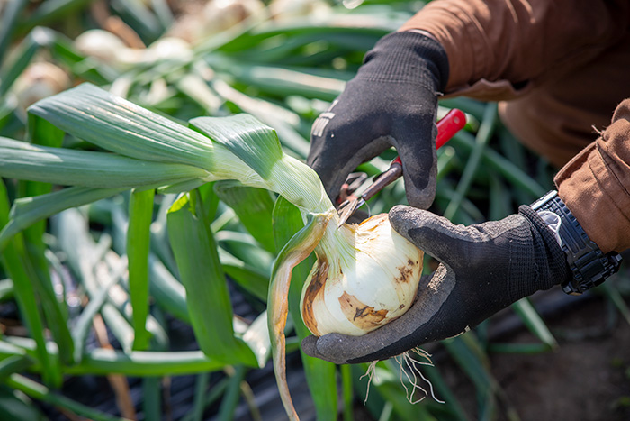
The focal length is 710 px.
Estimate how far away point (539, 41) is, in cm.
66.7
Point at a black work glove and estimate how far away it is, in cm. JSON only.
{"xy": [457, 281], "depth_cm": 51.3}
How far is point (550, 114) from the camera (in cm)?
76.4
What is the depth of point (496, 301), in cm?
52.1
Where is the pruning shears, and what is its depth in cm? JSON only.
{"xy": [394, 168], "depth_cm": 56.7}
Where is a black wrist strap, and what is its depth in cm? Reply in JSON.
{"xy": [577, 247], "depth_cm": 51.8}
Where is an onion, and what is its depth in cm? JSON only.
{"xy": [362, 281], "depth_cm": 49.9}
